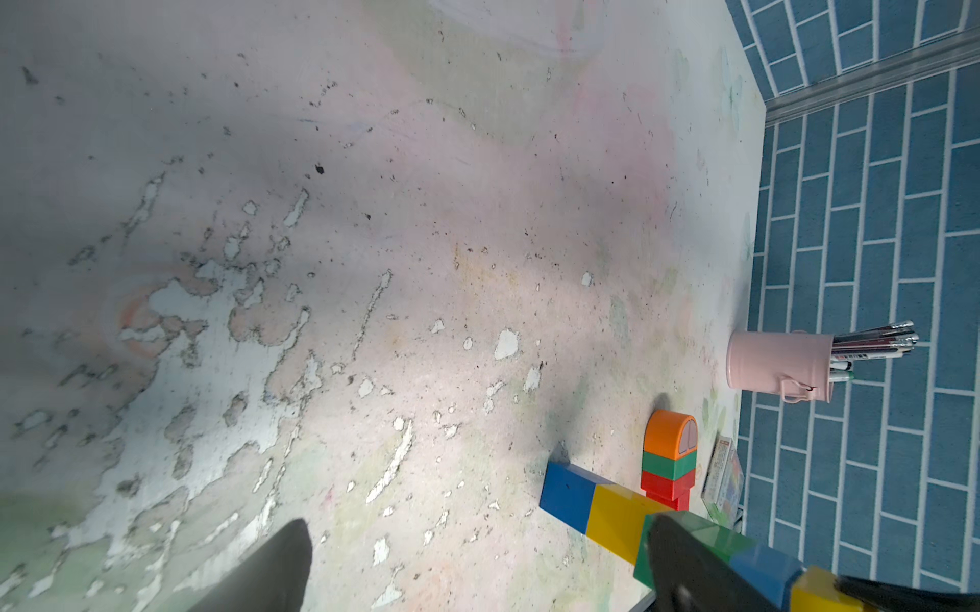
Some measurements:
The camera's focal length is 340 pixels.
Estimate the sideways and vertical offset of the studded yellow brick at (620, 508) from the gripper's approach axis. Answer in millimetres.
right by 87 millimetres and down by 101 millimetres
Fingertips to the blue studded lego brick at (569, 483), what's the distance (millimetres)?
164 millimetres
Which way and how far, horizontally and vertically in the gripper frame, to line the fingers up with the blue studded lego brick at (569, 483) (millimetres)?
right by 63 millimetres and down by 110 millimetres
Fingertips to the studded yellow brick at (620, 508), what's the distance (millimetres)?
156 millimetres
